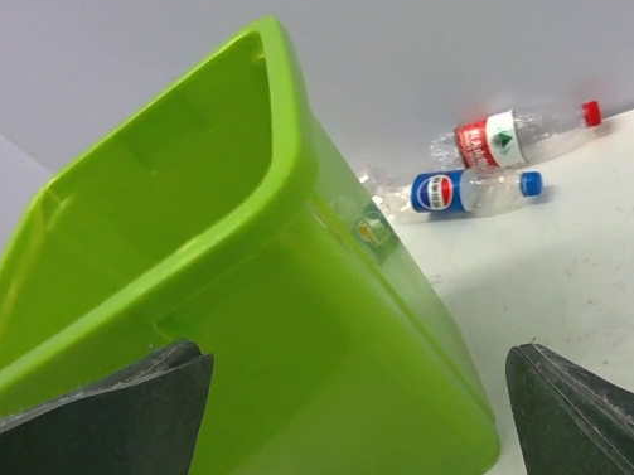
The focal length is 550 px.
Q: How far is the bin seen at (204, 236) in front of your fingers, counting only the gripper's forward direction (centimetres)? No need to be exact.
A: Still 11 centimetres.
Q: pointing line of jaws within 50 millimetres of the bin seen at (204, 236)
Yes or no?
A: No.
